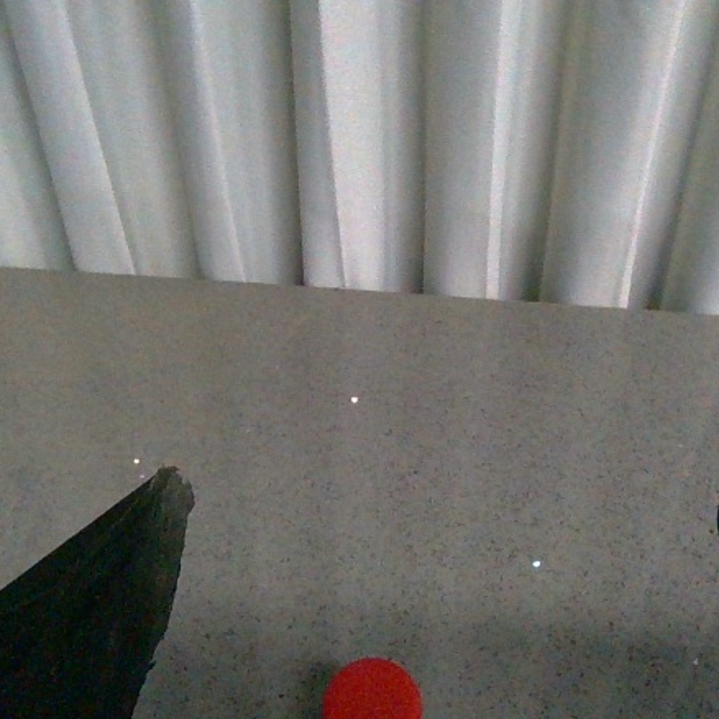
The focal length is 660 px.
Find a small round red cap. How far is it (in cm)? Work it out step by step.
Position in the image: (373, 703)
Edge pixels: (322, 698), (422, 698)
Size in pixels = 422 - 322 = 100 px
Real size ≈ 3.9 cm
Depth = focal length × real size / size in pixels = 660 × 3.9 / 100 = 25.7 cm
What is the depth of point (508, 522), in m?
0.42
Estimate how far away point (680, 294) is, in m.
0.68
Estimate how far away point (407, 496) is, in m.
0.45
